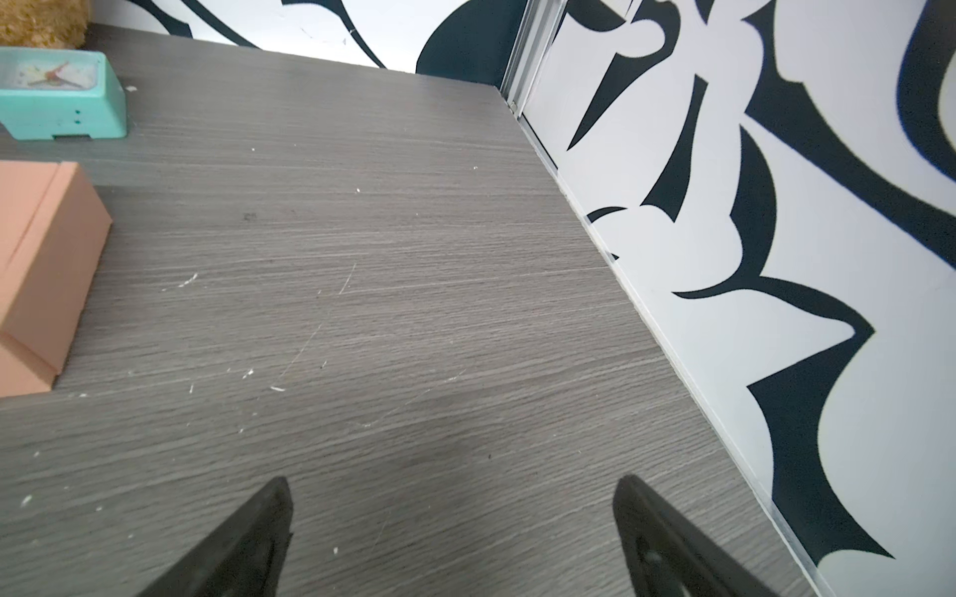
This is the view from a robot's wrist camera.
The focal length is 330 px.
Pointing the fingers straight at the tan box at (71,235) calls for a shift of one hundred ninety-seven millimetres to the left and thirty-nine millimetres up.
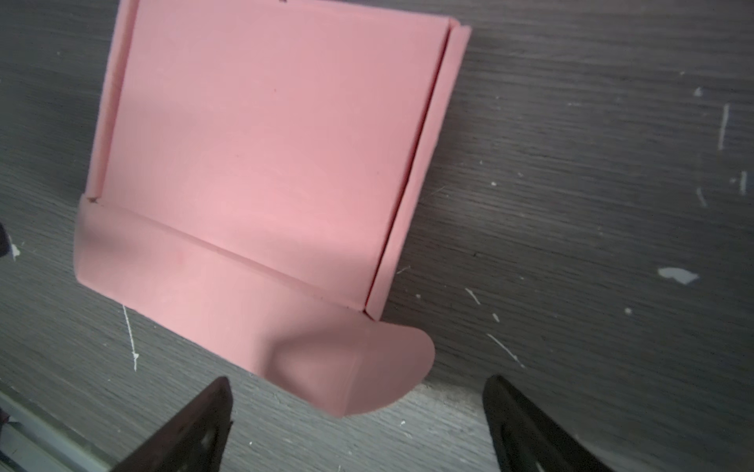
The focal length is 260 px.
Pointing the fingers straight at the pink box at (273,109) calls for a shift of thirty-three millimetres to the left and eighty-three millimetres up.
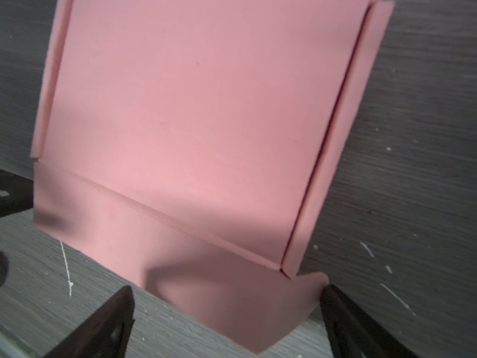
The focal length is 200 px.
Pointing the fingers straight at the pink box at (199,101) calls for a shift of twelve millimetres to the left and seventy-seven millimetres up.
